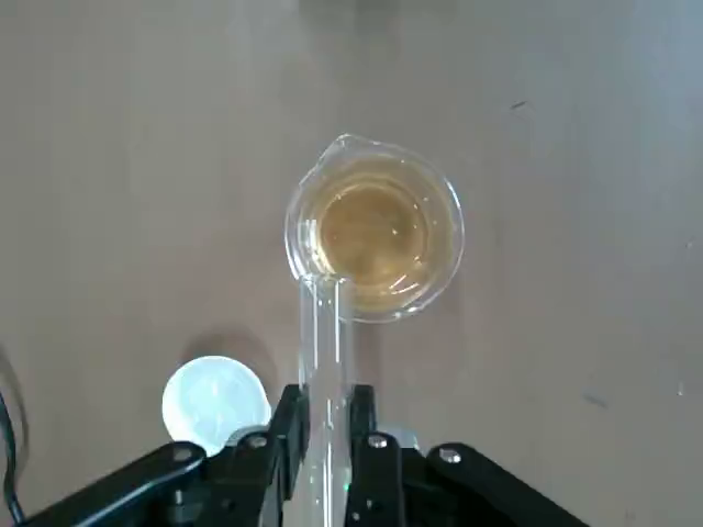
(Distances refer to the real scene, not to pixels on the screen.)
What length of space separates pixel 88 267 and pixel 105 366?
0.225 ft

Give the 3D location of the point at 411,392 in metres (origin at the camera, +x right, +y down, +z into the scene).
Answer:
(0.040, 0.084, 0.291)

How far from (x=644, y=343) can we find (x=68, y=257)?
0.395 metres

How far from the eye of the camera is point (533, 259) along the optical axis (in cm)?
28.4

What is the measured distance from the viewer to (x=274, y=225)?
28.3cm

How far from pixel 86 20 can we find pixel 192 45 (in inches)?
2.80

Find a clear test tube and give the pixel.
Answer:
(325, 335)

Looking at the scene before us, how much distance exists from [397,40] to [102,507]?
0.936 feet

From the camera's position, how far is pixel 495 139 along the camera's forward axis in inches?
10.98

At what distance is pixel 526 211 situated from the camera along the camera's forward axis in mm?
282

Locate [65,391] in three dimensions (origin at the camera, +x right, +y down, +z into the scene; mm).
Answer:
(-199, 84, 292)

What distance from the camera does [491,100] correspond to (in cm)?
27.7

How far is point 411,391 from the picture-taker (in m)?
0.291

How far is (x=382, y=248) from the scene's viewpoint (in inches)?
10.62

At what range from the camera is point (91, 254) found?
0.285 metres
